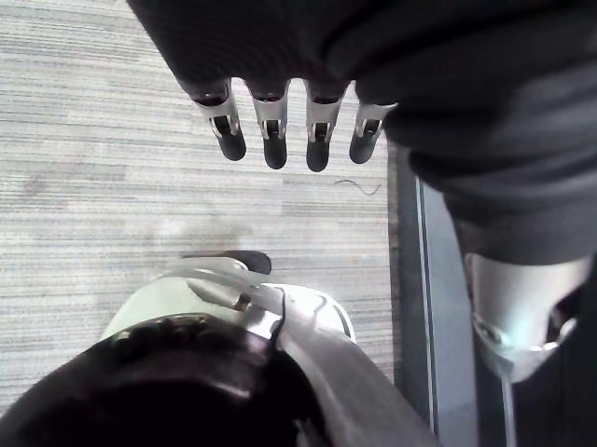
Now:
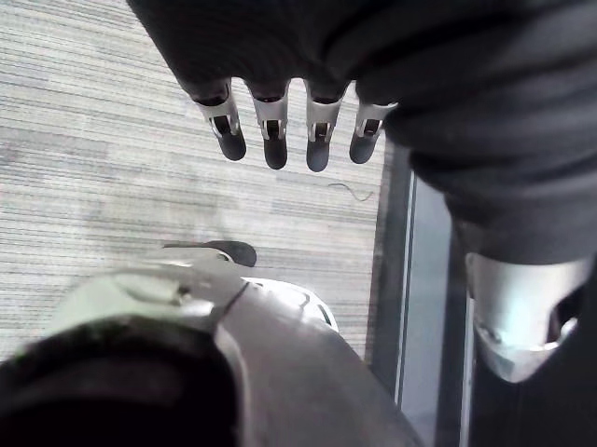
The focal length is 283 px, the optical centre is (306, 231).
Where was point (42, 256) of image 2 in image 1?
[71, 277]
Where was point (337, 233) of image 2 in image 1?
[349, 229]
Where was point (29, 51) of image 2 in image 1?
[49, 92]
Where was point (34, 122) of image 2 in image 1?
[56, 154]
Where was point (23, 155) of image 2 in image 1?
[49, 185]
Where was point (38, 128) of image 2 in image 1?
[61, 160]
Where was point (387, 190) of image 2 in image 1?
[395, 182]
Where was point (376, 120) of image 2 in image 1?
on the gripper
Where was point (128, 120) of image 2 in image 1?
[141, 143]
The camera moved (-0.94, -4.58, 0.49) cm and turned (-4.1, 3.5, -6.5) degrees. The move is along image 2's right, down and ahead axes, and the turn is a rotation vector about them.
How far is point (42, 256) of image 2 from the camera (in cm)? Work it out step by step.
Match in image 1: (71, 277)
Lens distortion: small
Without the rotation = (71, 277) rotated by (4.1, -3.5, 6.5) degrees = (39, 229)
Disparity in y = 229 - 256 = -27 px
Pixels from centre = 229 - 231 = -2 px
Depth = (focal length * move down - pixels from centre * move ahead) / disparity = (283 * (-4.58) - (-2) * 0.49) / (-27) = (-1296.14 - (-0.98)) / (-27) = -1295.16 / (-27) = 48.0 cm
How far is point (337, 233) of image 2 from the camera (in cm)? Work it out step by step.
Match in image 1: (349, 229)
Lens distortion: small
Without the rotation = (349, 229) rotated by (4.1, -3.5, 6.5) degrees = (333, 213)
Disparity in y = 213 - 233 = -20 px
Pixels from centre = 213 - 231 = -18 px
Depth = (focal length * move down - pixels from centre * move ahead) / disparity = (283 * (-4.58) - (-18) * 0.49) / (-20) = (-1296.14 - (-8.82)) / (-20) = -1287.32 / (-20) = 64.4 cm
